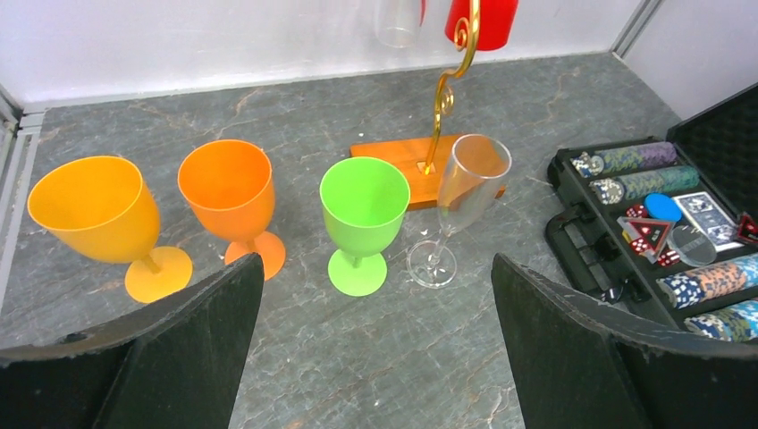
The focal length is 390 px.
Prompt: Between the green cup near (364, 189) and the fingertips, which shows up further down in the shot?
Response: The fingertips.

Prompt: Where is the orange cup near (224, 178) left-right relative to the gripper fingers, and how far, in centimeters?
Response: Left: 16.4cm.

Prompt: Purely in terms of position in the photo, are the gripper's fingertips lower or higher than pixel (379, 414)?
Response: Higher.

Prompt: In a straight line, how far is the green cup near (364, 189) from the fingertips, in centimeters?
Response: 26.3cm.

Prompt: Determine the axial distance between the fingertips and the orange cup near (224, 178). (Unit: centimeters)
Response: 20.5cm.

